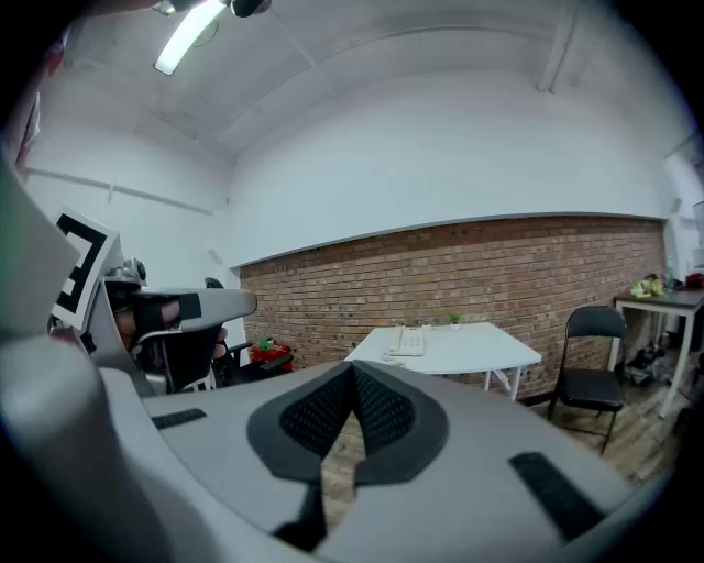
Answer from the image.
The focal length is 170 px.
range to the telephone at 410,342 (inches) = 28
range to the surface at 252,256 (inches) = 61
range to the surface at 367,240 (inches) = 48
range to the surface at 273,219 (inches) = 56
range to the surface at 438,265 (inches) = 41
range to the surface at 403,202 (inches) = 39
